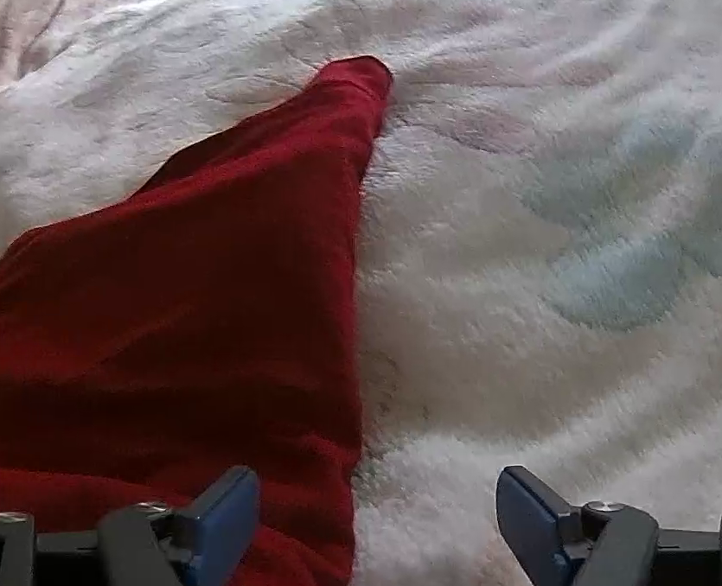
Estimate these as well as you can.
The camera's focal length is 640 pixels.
From where this photo was taken, how far away is the surface at 291,347 in inches?
Answer: 9.1
Does the surface at 444,481 lie beyond 3 inches of the camera? (yes/no)
Answer: yes
How long would a straight line from the surface at 476,562 to the surface at 60,505 be in inches?
Answer: 4.8
